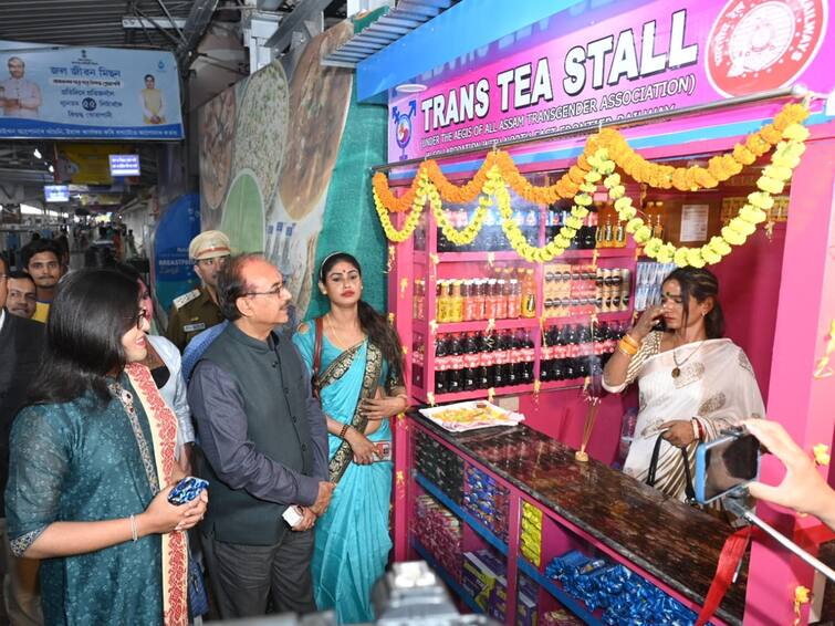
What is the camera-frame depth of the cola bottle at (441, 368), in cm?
367.8
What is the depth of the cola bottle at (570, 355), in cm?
412.9
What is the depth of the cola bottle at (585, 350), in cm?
418.8
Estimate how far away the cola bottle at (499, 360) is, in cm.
385.4
